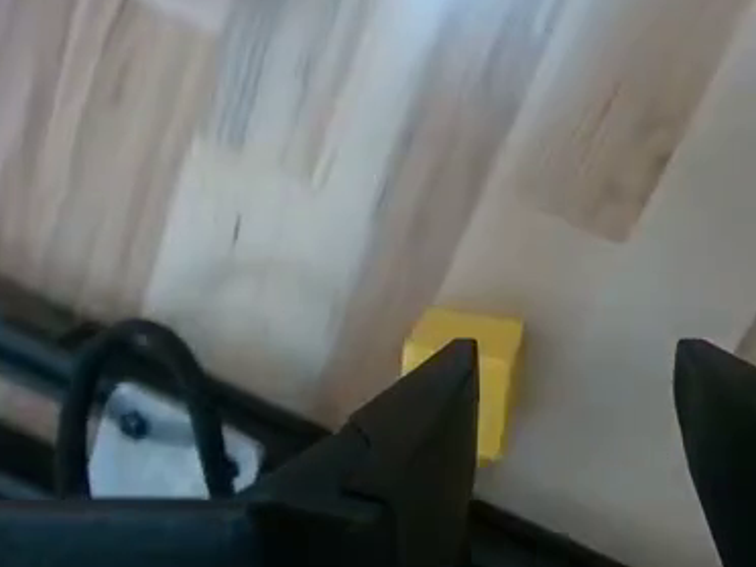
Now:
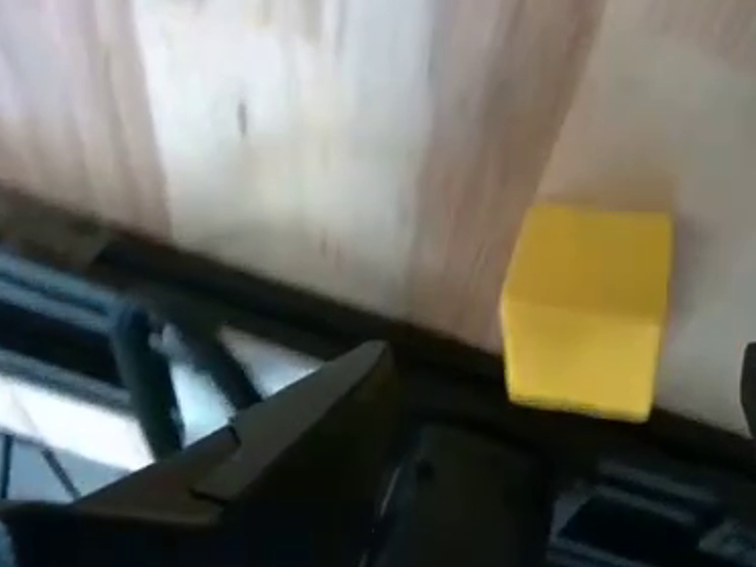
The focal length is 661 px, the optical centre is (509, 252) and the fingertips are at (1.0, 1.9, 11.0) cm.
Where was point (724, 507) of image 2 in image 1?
out of view
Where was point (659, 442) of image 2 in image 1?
[506, 531]
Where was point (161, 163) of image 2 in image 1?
[153, 266]
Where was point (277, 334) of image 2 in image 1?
[228, 410]
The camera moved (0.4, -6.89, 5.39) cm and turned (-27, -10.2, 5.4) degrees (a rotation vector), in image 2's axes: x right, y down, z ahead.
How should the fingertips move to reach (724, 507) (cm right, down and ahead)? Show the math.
Match in image 1: out of view, so can't triangulate
Depth by eye ≈ 17.4 cm
Right of the camera = (x - centre x) · depth / focal length = (724 - 509) · 17.4 / 661 = 5.7 cm
Down from the camera = (y - centre y) · depth / focal length = (507 - 252) · 17.4 / 661 = 6.7 cm
From the fingertips = (right, down, depth) - fingertips = (5.7, 6.7, 17.4) - (1.0, 1.9, 11.0) = (4.7, 4.8, 6.4) cm
Is that point where the fingertips would close? no
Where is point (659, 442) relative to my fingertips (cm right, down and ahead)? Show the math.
Match in image 1: (506, 531)
Lens distortion: small
Without the rotation = (506, 531) rotated by (27, 10.2, -5.4) degrees = (633, 200)
Shift in y = 200 - 442 = -242 px
Pixels from centre = 200 - 252 = -52 px
Depth = (focal length · move down - pixels from centre · move ahead) / shift = (661 · (-6.89) - (-52) · 5.39) / (-242) = (-4554.29 - (-280.28)) / (-242) = -4274.01 / (-242) = 17.7 cm
Right of the camera = (x - centre x) · depth / focal length = (659 - 509) · 17.7 / 661 = 4.0 cm
Down from the camera = (y - centre y) · depth / focal length = (442 - 252) · 17.7 / 661 = 5.1 cm
From the fingertips = (right, down, depth) - fingertips = (4.0, 5.1, 17.7) - (1.0, 1.9, 11.0) = (3.0, 3.2, 6.7) cm
Is that point where the fingertips would close? no
